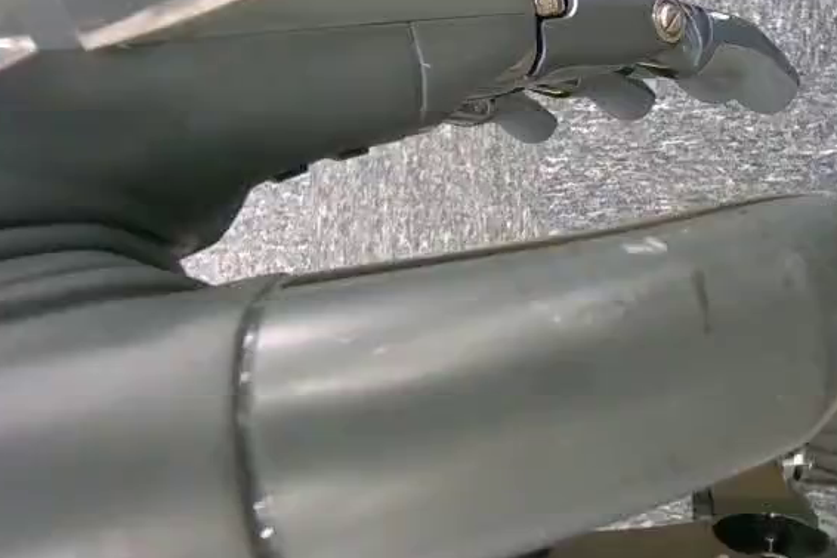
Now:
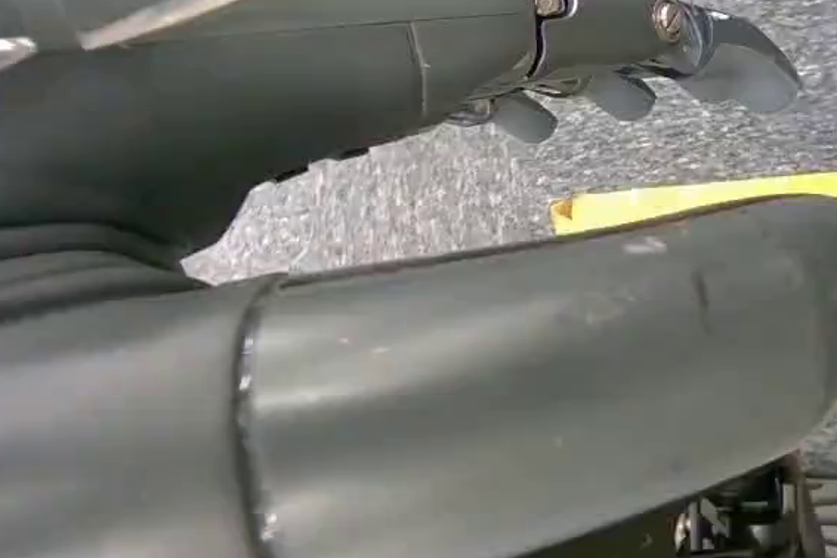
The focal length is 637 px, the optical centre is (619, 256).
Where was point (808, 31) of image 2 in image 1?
out of view
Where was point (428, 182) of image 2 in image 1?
[436, 223]
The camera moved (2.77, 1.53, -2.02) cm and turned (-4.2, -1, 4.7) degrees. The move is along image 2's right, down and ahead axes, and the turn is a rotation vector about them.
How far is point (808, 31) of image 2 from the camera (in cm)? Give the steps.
In image 1: out of view, so can't triangulate
Depth ≈ 62.1 cm
